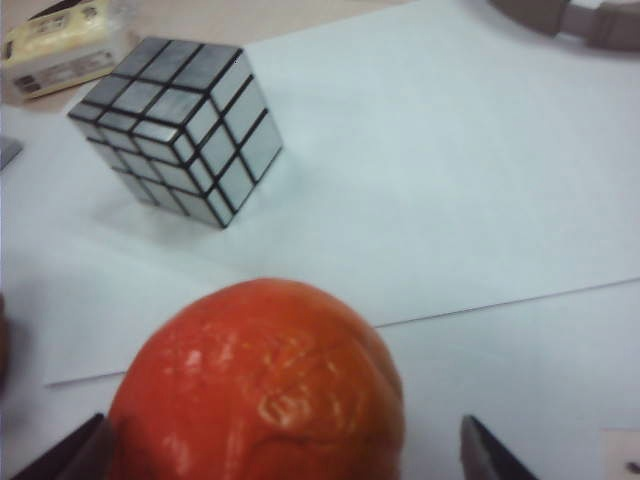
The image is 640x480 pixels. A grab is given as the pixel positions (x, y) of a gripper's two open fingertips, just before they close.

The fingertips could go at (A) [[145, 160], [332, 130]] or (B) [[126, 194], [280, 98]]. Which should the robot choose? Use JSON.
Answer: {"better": "B", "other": "finger_hits_object"}

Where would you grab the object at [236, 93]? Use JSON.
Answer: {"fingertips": [[95, 175], [280, 114]]}

